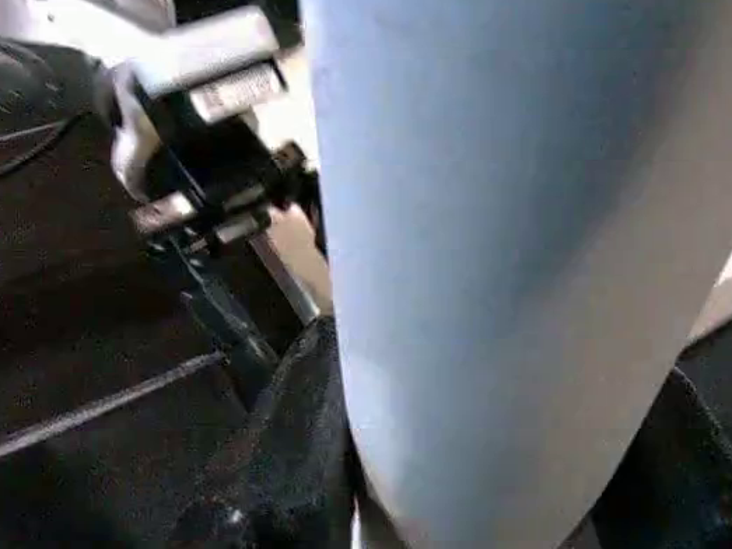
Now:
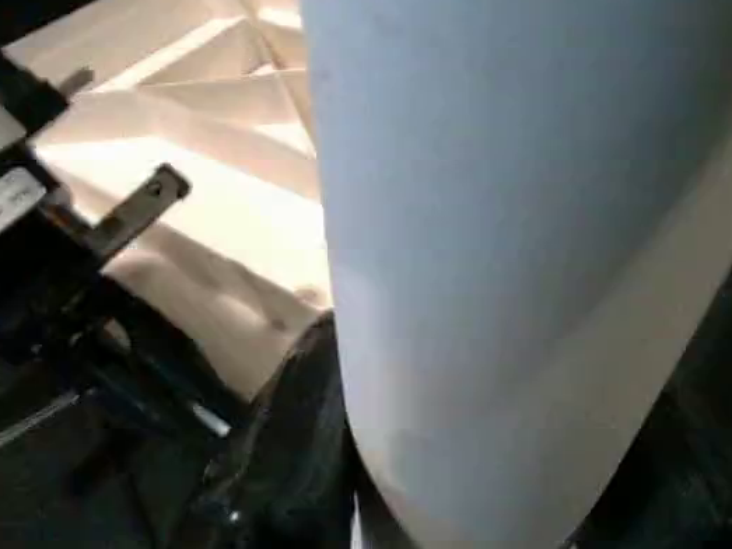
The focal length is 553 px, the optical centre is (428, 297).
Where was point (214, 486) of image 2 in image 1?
on the gripper
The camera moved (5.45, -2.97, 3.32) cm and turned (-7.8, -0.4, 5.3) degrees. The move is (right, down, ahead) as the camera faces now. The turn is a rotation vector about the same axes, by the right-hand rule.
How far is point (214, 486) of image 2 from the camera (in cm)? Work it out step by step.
Match in image 1: it moves with the camera, so can't triangulate
Depth ≈ 6.3 cm
